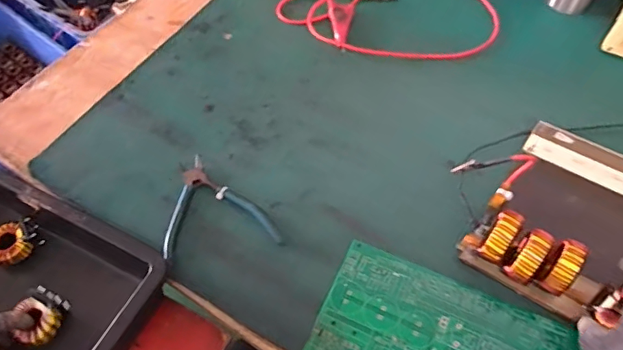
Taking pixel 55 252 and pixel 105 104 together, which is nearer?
pixel 55 252

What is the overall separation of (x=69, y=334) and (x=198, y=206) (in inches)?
7.38

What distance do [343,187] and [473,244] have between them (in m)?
0.151

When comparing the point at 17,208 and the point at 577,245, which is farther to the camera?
the point at 17,208

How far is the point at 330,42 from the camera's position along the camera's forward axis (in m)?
0.684

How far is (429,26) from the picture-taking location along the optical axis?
75.6cm

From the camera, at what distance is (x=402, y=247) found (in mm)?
514

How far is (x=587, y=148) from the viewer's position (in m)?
0.551

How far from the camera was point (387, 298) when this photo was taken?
0.481m

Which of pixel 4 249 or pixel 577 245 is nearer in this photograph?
pixel 577 245

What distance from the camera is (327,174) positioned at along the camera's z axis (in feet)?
1.862

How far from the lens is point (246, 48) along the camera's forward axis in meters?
0.677

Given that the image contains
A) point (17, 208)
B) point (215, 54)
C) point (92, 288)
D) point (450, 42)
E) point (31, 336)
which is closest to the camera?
point (31, 336)

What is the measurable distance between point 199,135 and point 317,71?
7.28 inches

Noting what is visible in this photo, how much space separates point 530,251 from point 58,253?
492 millimetres

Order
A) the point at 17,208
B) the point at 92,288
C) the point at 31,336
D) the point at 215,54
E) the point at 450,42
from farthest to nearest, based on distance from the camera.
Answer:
the point at 450,42, the point at 215,54, the point at 17,208, the point at 92,288, the point at 31,336

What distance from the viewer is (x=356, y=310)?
0.472m

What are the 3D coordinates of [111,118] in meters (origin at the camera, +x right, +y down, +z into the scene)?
(-0.258, -0.072, 0.604)

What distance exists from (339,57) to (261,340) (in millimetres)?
398

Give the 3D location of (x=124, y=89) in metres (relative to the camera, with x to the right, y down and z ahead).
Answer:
(-0.251, -0.116, 0.635)

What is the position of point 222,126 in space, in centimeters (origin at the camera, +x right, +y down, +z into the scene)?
(-11.1, -6.0, 59.6)

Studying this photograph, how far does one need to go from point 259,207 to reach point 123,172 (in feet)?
0.548

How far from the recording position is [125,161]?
0.557m
